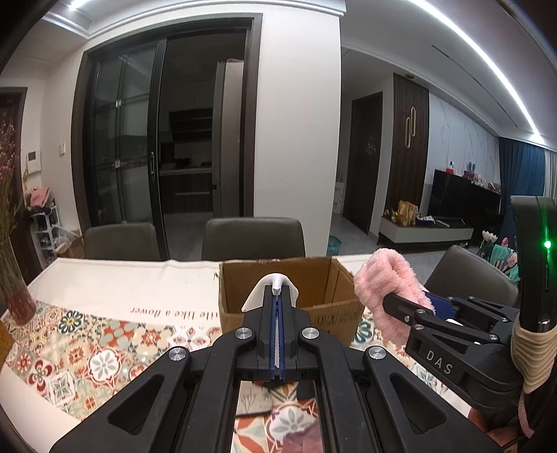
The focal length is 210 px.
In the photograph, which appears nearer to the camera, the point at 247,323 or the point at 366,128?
the point at 247,323

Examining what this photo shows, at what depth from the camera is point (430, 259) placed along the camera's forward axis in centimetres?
223.8

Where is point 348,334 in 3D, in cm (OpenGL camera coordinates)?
(12.8, -17.1, -33.4)

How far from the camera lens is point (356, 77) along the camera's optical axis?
2.387 metres

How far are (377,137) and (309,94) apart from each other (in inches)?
70.27

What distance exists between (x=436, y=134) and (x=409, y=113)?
60.8cm

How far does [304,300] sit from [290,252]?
0.327 metres

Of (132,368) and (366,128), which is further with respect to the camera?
(366,128)

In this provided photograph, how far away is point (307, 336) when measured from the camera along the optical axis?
79 millimetres

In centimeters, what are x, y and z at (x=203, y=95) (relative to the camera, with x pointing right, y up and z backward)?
(-114.8, 224.6, -272.7)

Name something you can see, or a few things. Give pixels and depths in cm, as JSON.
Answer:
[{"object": "pink headband", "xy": [386, 275], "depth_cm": 16.1}, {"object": "open cardboard box", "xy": [327, 279], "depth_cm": 45.2}, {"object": "white cloth", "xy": [275, 282], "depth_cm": 12.8}]

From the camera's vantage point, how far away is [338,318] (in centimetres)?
30.7

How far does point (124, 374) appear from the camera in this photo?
26.5cm

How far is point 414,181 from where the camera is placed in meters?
2.366

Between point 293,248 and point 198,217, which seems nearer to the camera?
point 293,248

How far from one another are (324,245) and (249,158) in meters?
0.879

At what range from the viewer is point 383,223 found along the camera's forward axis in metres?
2.457

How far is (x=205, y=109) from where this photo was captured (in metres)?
2.844
